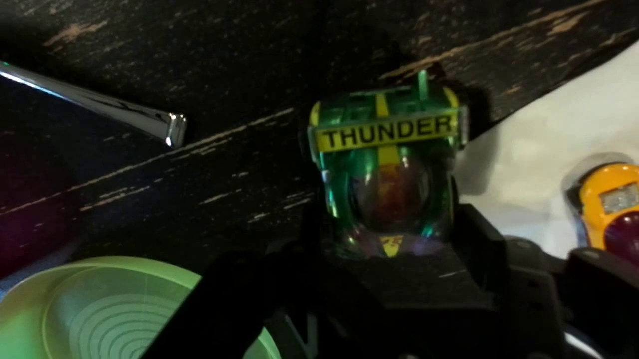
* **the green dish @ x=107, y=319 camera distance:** 22.3 centimeters
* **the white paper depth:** 15.9 centimeters
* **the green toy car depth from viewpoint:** 13.1 centimeters
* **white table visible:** no
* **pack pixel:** no pack in view
